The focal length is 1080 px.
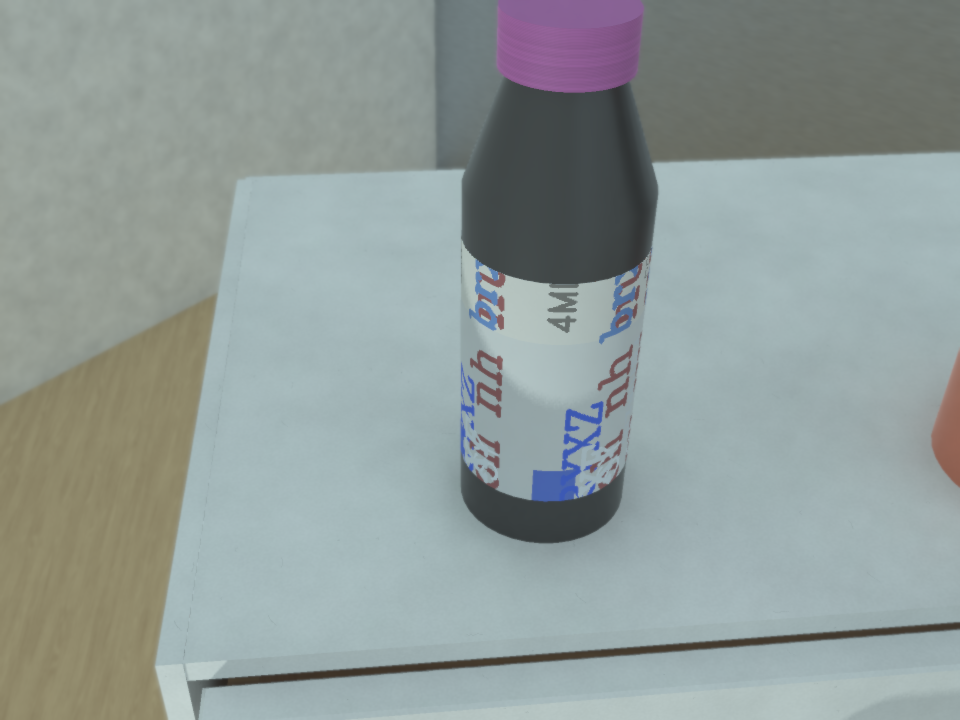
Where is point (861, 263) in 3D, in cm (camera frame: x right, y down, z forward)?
(14.1, -3.6, 40.1)

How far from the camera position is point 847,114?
2853mm

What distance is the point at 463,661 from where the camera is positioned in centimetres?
40.0

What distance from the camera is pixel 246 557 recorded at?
27.7 centimetres

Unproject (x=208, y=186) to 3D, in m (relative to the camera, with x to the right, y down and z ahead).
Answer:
(-0.782, -0.500, 3.125)

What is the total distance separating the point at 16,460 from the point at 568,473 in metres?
2.680

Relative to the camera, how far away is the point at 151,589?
2.338 metres

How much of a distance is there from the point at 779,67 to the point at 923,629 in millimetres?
2728

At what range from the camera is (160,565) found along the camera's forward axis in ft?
7.859

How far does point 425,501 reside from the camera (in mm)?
295

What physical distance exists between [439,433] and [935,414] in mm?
150

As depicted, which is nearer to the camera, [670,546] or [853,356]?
[670,546]

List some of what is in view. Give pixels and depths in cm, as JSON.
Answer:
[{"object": "bottle", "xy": [555, 271], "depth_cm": 23.4}]

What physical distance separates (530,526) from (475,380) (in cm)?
4.3

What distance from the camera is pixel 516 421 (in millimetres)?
261

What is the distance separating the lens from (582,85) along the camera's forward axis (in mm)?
218

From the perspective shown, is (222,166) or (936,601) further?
(222,166)

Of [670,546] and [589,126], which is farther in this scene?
[670,546]
